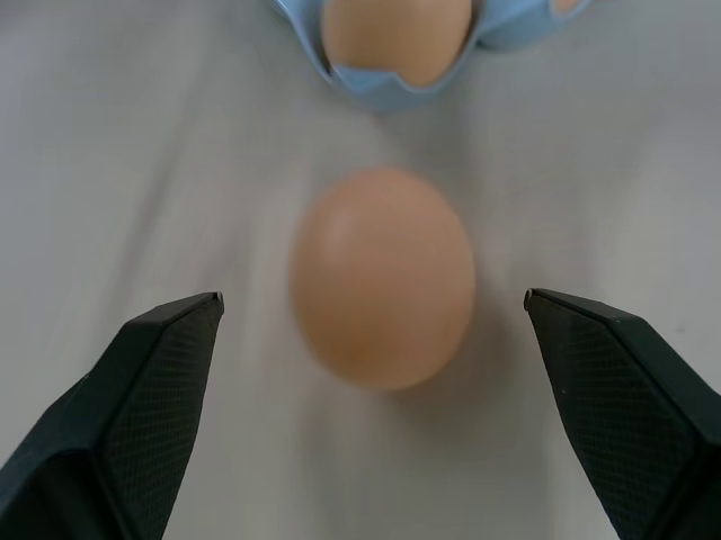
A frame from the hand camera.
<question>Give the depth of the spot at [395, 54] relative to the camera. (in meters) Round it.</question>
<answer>0.12m</answer>
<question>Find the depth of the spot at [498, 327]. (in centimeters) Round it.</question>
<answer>11cm</answer>
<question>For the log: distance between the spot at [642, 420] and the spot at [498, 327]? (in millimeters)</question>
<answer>45mm</answer>
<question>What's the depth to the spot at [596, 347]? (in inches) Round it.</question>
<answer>3in</answer>
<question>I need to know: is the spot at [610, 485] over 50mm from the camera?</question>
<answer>Yes</answer>
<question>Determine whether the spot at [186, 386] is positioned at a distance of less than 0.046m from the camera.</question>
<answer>No</answer>
